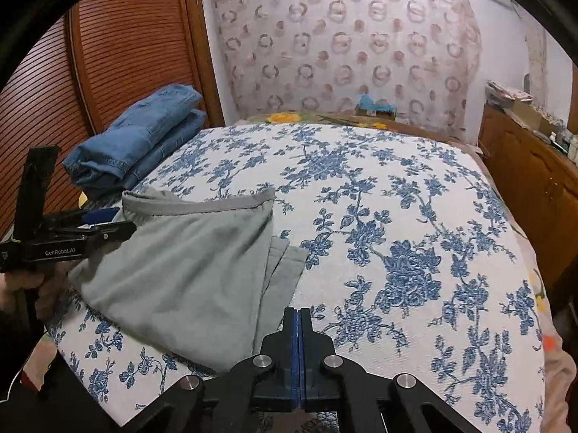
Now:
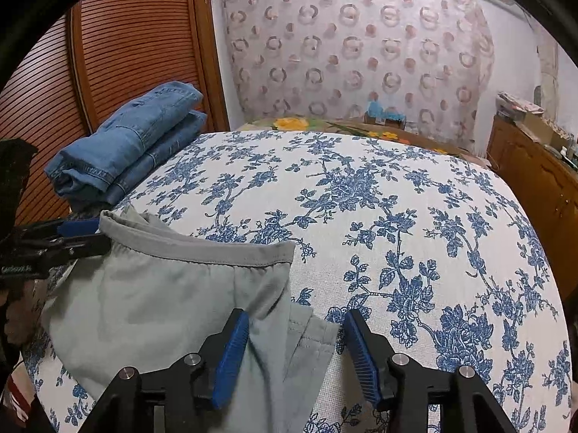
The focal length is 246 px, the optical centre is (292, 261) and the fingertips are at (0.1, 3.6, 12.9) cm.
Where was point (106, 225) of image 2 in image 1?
[128, 202]
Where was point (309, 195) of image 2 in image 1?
[291, 170]
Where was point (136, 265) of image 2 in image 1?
[158, 223]
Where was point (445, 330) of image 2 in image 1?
[394, 256]
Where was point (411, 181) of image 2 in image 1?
[377, 157]
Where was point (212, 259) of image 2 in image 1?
[217, 208]
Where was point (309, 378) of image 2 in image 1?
[285, 285]
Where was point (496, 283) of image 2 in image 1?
[445, 228]
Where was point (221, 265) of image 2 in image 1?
[223, 211]
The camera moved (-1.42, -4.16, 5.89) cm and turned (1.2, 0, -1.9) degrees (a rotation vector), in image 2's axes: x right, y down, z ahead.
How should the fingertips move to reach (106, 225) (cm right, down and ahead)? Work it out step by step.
Match in image 1: (128, 202)
Lens distortion: too large to triangulate
Depth ~ 17.9 cm
Right of the camera ~ -17.4 cm
Down from the camera ~ -3.4 cm
From the fingertips = (right, down, depth) - fingertips = (-17.4, -3.4, 17.9) - (0.1, 3.6, 12.9) = (-17.5, -7.0, 5.0) cm
If I closed now, would that point be between the fingertips? no
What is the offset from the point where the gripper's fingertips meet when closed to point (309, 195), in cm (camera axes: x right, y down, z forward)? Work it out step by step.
Match in image 1: (291, 170)
Lens distortion: too large to triangulate
Depth ~ 23.1 cm
Right of the camera ~ 1.7 cm
Down from the camera ~ -6.5 cm
From the fingertips = (right, down, depth) - fingertips = (1.7, -6.5, 23.1) - (0.1, 3.6, 12.9) = (1.6, -10.1, 10.2) cm
If I closed now, would that point be between the fingertips? no
